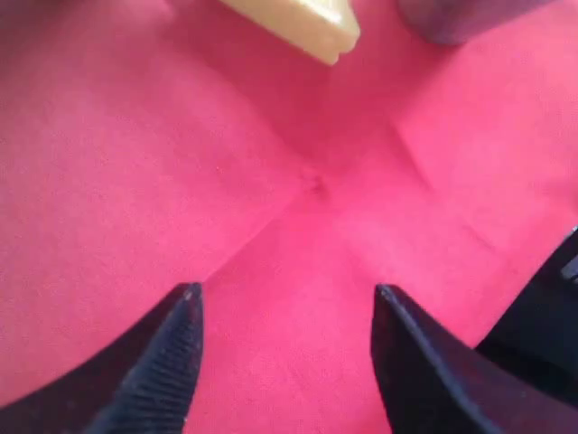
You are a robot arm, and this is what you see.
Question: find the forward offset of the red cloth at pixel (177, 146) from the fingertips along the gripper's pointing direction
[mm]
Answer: Approximately 94 millimeters.

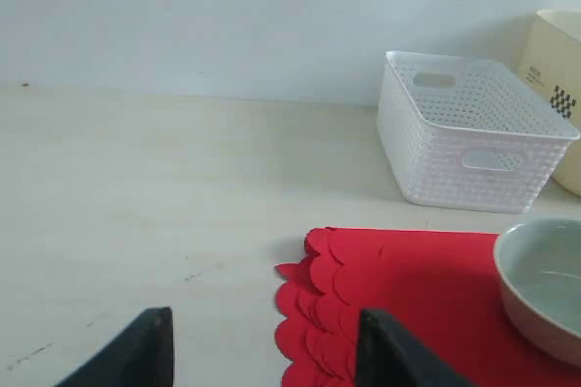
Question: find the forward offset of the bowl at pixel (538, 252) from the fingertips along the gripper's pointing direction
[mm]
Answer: Approximately 246 millimeters.

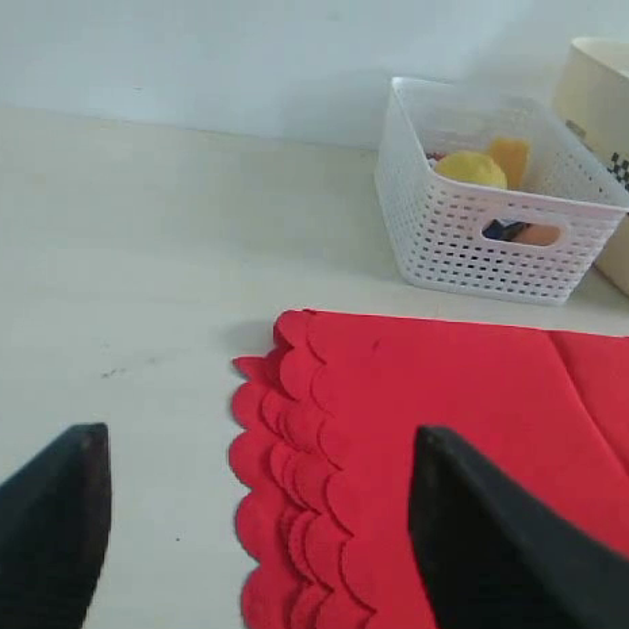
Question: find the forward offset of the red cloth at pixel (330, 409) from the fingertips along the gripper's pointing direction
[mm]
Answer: Approximately 221 millimeters.

